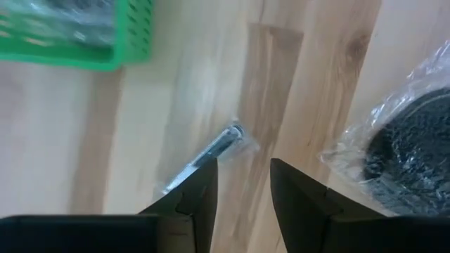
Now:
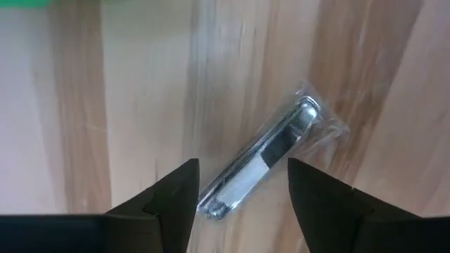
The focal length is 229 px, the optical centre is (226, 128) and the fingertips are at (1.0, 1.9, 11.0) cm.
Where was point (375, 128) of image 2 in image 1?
[274, 148]
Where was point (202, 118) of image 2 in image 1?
[175, 134]
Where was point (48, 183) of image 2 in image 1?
[64, 175]
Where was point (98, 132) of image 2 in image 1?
[109, 139]
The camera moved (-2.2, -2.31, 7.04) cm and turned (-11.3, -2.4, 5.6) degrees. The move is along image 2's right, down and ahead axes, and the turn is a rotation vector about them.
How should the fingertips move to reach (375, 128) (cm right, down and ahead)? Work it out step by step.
Match in image 1: (274, 148)
Lens distortion: small
Without the rotation = (274, 148) rotated by (11.3, 2.4, -5.6) degrees = (284, 97)
Shift in x = 284 - 375 = -91 px
Pixels from centre = 284 - 226 = 58 px
Depth = (focal length · move right - pixels from centre · move ahead) / shift = (229 · (-2.2) - 58 · 7.04) / (-91) = (-503.8 - 408.32) / (-91) = -912.12 / (-91) = 10.0 cm
Right of the camera = (x - centre x) · depth / focal length = (375 - 226) · 10.0 / 229 = 6.5 cm
Down from the camera = (y - centre y) · depth / focal length = (128 - 128) · 10.0 / 229 = 0.0 cm
From the fingertips = (right, down, depth) - fingertips = (6.5, 0.0, 10.0) - (1.0, 1.9, 11.0) = (5.5, -1.9, -1.0) cm
Between the fingers? no
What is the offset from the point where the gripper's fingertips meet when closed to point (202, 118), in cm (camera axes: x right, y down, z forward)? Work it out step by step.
Match in image 1: (175, 134)
Lens distortion: small
Without the rotation = (175, 134) rotated by (11.3, 2.4, -5.6) degrees = (183, 93)
Shift in y = 93 - 118 = -25 px
Pixels from centre = 93 - 128 = -35 px
Depth = (focal length · move down - pixels from centre · move ahead) / shift = (229 · (-2.31) - (-35) · 7.04) / (-25) = (-528.99 - (-246.4)) / (-25) = -282.59 / (-25) = 11.3 cm
Right of the camera = (x - centre x) · depth / focal length = (202 - 226) · 11.3 / 229 = -1.2 cm
Down from the camera = (y - centre y) · depth / focal length = (118 - 128) · 11.3 / 229 = -0.5 cm
From the fingertips = (right, down, depth) - fingertips = (-1.2, -0.5, 11.3) - (1.0, 1.9, 11.0) = (-2.2, -2.4, 0.3) cm
Between the fingers? no
